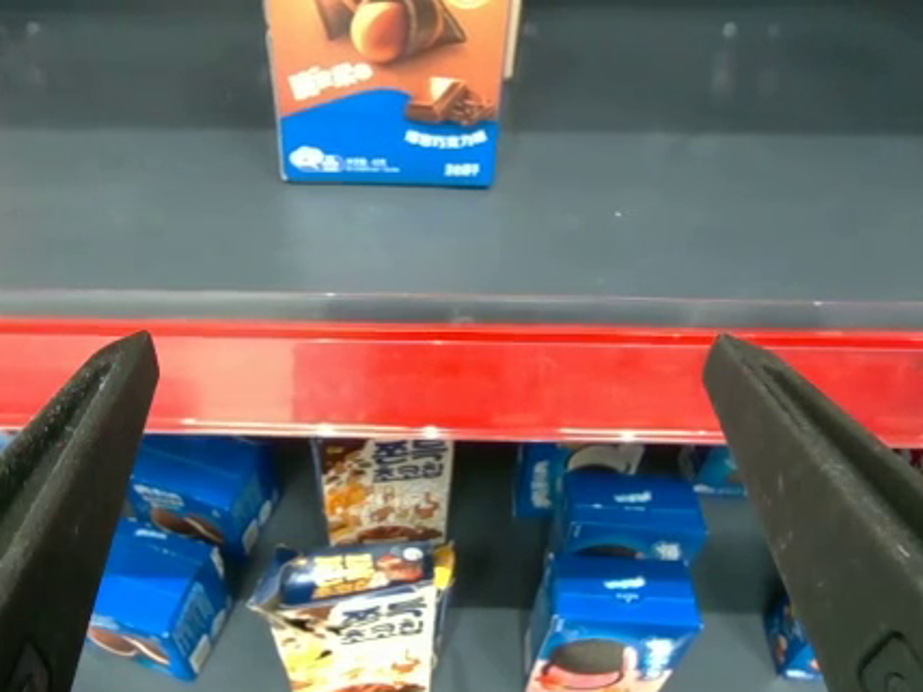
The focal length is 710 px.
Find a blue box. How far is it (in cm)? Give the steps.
Position in the image: (393, 87)
Opposite edges: (274, 93), (501, 93)
Size in pixels = 501 - 274 = 227 px
Physical size ~ 8.1 cm
Distance from the camera = focal length * physical size / size in pixels = 710 * 8.1 / 227 = 25.3 cm
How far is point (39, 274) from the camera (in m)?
0.239
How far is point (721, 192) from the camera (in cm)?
27.5
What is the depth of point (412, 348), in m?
0.227
